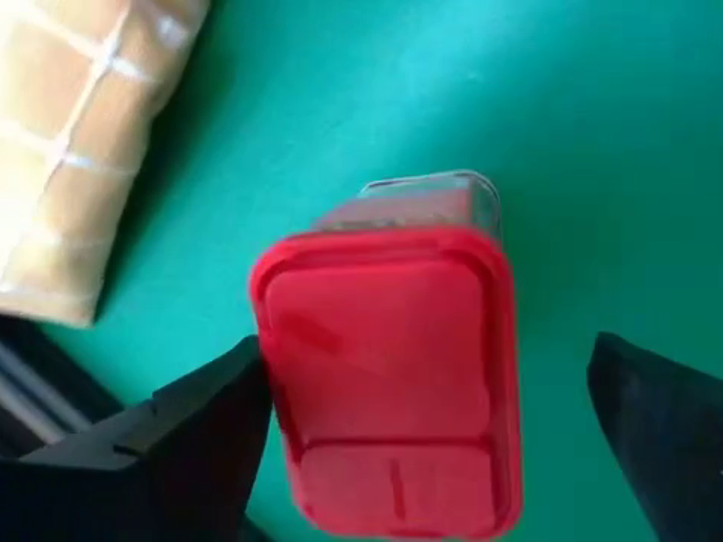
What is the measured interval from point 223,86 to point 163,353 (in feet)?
0.33

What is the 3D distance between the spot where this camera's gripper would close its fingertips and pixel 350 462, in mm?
29

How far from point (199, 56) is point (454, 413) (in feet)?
0.41

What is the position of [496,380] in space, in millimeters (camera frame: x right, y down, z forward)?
(22, 18, 79)

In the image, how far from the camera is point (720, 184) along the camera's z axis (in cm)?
12.8

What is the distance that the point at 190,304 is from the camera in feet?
0.58

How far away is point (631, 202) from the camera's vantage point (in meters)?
0.13

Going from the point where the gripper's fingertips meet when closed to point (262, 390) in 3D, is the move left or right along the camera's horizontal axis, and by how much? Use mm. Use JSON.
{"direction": "left", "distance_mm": 34}

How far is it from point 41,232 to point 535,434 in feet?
0.58

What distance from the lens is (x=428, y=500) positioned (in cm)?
8.9

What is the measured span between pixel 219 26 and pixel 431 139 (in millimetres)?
69

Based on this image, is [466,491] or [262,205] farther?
[262,205]

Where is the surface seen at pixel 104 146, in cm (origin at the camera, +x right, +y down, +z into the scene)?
(-7.5, -3.6, 14.6)

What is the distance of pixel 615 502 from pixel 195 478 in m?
0.16

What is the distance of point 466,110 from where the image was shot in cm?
13.5

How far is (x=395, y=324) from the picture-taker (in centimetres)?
7.9

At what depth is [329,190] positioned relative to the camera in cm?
15.1

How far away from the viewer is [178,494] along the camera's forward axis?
67 millimetres

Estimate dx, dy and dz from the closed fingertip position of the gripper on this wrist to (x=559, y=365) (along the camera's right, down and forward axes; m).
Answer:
(0.049, 0.010, 0.047)

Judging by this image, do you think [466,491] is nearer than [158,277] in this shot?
Yes

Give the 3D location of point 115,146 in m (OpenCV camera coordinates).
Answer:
(-0.072, -0.037, 0.147)

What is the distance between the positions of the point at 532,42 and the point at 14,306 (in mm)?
188

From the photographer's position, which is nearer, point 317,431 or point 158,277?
point 317,431

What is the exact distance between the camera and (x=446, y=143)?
0.14 metres

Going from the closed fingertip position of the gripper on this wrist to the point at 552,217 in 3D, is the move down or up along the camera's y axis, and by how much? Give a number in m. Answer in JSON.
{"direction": "up", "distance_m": 0.036}
